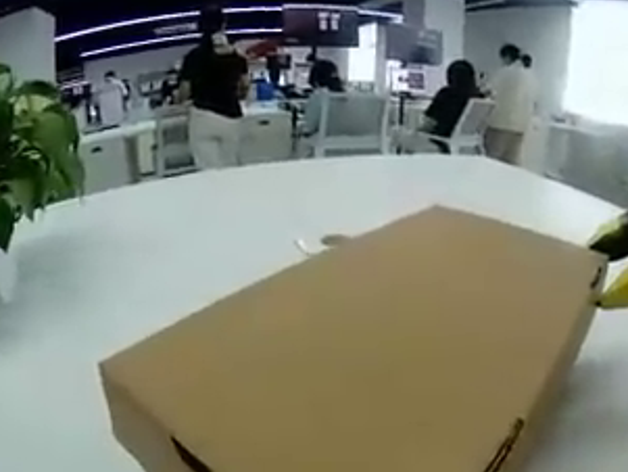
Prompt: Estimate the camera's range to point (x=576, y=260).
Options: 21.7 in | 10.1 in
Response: 10.1 in

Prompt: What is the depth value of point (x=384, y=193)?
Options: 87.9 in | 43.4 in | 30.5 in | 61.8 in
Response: 30.5 in

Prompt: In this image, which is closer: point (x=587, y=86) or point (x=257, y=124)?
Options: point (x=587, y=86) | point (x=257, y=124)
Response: point (x=257, y=124)

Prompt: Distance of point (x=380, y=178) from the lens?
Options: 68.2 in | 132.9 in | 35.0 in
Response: 35.0 in

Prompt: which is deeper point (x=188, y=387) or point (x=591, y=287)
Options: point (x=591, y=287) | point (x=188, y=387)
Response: point (x=591, y=287)

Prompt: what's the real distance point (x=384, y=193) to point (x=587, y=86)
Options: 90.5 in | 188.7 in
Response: 188.7 in

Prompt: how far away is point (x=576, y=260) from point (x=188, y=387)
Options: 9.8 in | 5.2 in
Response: 9.8 in

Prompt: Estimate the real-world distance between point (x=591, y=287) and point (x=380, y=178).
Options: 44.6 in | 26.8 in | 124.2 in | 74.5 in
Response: 26.8 in

